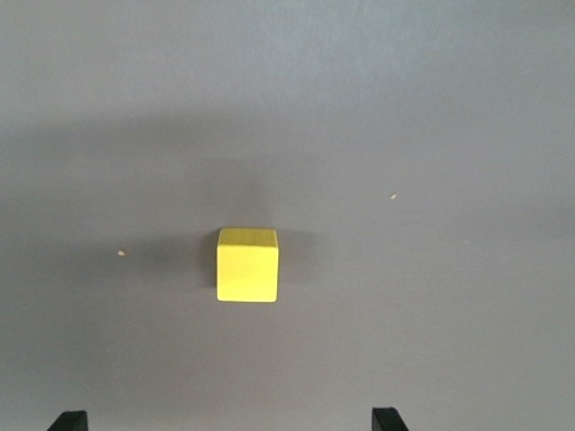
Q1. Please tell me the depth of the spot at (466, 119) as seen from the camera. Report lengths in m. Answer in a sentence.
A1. In camera coordinates, the spot at (466, 119) has a depth of 0.408 m.

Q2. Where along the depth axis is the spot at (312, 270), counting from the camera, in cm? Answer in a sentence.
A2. The spot at (312, 270) has a depth from the camera of 43.9 cm.

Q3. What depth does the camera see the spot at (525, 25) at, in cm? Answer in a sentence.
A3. The camera sees the spot at (525, 25) at a depth of 39.0 cm.

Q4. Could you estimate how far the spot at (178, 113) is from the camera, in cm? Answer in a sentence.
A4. From where the picture was taken, the spot at (178, 113) is about 39.4 cm away.

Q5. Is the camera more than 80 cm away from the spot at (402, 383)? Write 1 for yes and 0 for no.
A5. 0

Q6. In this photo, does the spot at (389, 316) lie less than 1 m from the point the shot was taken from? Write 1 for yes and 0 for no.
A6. 1

